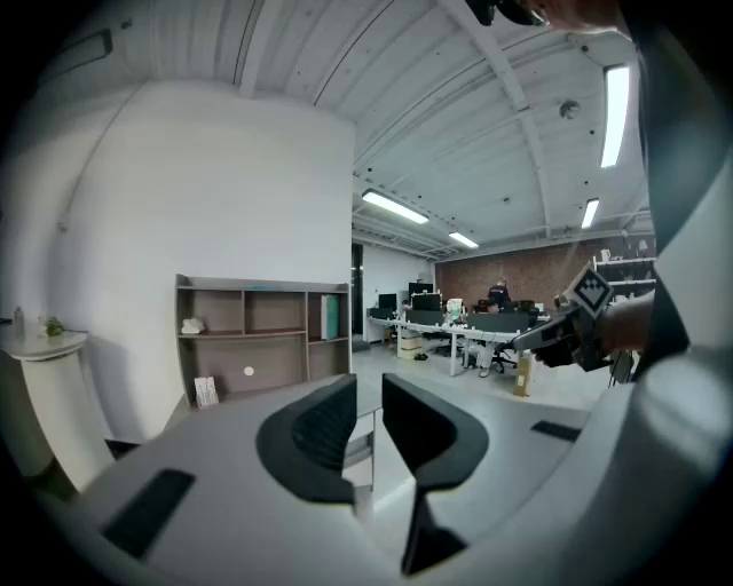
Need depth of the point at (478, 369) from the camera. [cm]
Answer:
about 254.7 cm
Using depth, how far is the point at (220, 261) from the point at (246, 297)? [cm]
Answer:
about 23.1 cm
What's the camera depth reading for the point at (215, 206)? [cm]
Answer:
about 69.0 cm
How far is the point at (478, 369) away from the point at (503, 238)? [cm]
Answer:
about 371.7 cm
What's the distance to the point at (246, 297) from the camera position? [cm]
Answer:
about 80.5 cm
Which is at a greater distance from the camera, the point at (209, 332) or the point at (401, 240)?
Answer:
the point at (401, 240)
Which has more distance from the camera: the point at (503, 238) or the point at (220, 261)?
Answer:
the point at (503, 238)
